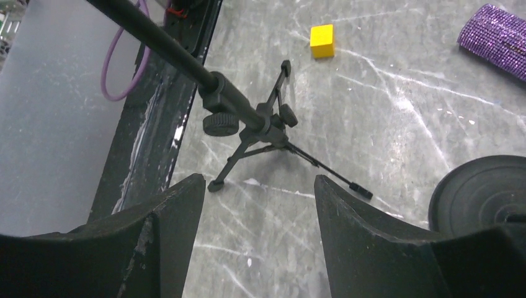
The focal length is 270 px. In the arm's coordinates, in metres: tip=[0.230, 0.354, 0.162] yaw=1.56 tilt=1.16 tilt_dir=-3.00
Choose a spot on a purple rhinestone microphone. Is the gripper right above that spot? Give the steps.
Purple rhinestone microphone: pixel (492, 36)
Where the gripper would land: (310, 200)
Error right in the picture ≈ 0.174 m
Error up in the picture ≈ 0.136 m
Picture right, in the arm's axes = (cos(yaw), sin(yaw)) = (cos(1.56), sin(1.56)) = (0.011, 1.000)
Picture up, in the arm's axes = (-sin(yaw), cos(yaw)) = (-1.000, 0.011)
Move = error right × picture right + error up × picture up = 0.174 × (0.011, 1.000) + 0.136 × (-1.000, 0.011) = (-0.134, 0.175) m
Target = tip + move = (0.230, 0.354) + (-0.134, 0.175) = (0.096, 0.529) m
Length of the move = √((-0.134)² + 0.175²) = 0.220 m
Lined up (within 0.02 m)? 0.220 ≥ 0.02, so no
